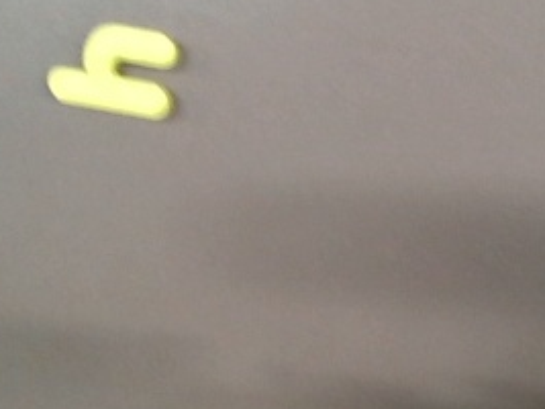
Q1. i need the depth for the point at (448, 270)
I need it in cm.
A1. 23.6 cm

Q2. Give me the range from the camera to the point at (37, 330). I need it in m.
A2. 0.252 m

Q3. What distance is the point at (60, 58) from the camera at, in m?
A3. 0.236 m

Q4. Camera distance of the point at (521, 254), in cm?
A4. 23.3 cm

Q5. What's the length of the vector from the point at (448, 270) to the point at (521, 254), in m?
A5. 0.023 m

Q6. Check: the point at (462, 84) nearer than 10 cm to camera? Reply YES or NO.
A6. NO

